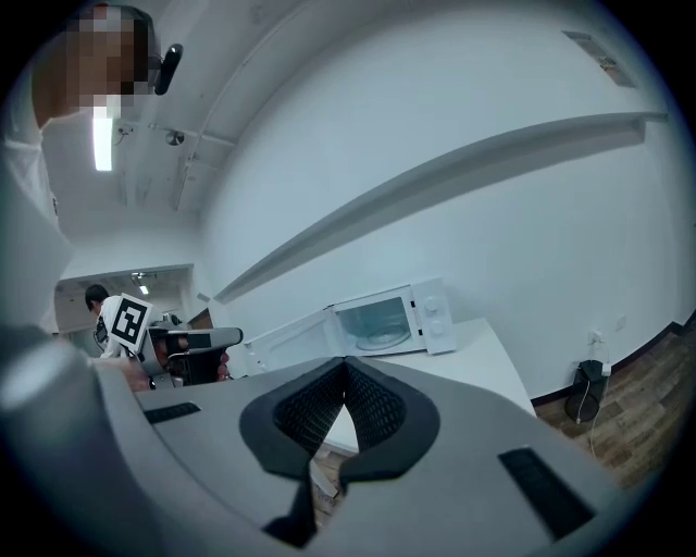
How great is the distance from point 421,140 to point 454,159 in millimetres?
176

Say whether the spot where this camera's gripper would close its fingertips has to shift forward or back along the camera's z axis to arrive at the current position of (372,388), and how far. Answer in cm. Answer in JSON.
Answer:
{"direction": "back", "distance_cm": 3.0}

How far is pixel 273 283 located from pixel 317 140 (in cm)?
124.2

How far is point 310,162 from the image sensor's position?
0.921m

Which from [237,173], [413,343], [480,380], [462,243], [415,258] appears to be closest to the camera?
[480,380]

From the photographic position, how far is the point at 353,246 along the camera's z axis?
3.320ft

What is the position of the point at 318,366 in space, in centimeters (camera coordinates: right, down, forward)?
(-1.9, 5.7, 9.4)

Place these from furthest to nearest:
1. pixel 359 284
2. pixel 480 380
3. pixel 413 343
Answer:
pixel 359 284, pixel 413 343, pixel 480 380

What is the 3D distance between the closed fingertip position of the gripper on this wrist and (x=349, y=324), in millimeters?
695

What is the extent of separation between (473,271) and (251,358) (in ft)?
3.102

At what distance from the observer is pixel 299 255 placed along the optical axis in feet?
4.153

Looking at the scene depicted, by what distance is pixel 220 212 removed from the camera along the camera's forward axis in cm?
175.1

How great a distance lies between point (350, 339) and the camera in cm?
73.7

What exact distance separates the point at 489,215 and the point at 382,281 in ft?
2.158

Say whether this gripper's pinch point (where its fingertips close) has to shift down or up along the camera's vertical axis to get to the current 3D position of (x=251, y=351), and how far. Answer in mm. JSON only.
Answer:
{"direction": "down", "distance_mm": 146}

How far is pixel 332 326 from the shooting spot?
0.651 meters

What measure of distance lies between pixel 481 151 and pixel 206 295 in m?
3.643

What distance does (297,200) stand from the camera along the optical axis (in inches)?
39.65

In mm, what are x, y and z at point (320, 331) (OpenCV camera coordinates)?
(-104, 210, 595)

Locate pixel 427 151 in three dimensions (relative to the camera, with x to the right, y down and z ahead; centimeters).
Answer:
(35.8, -55.4, 59.1)

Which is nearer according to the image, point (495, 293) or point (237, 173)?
point (495, 293)

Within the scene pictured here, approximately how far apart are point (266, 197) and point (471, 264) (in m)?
1.466

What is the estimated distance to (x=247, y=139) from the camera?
1.320m

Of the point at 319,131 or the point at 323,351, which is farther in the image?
the point at 319,131

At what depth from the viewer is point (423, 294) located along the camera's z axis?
1.577ft

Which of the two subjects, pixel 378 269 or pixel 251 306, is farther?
pixel 251 306

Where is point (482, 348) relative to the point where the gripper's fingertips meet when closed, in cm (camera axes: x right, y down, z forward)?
(43.0, 17.8, 30.0)
